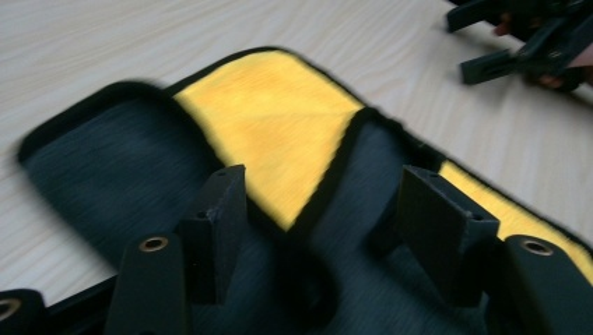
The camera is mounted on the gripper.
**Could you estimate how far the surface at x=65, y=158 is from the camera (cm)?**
15.3

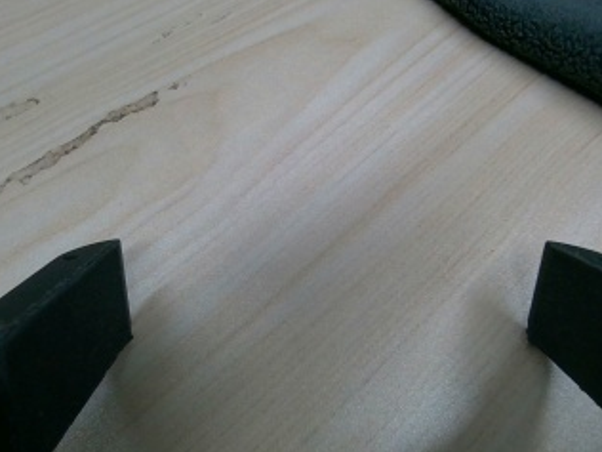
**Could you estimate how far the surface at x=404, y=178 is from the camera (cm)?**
11.7

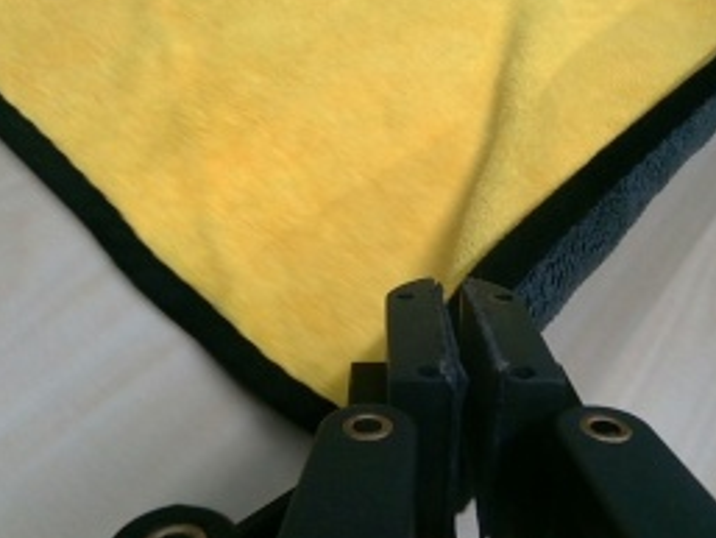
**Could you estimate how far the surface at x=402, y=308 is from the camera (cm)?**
10.1

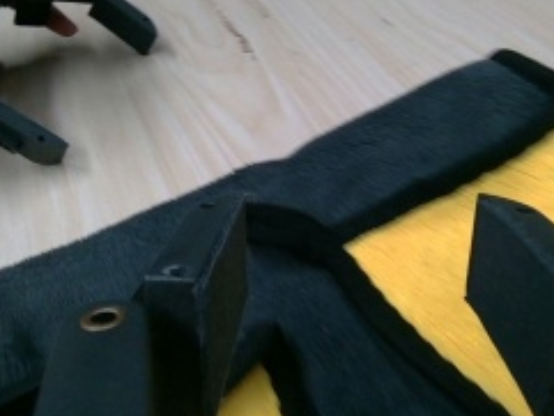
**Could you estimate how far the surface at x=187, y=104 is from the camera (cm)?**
28.0

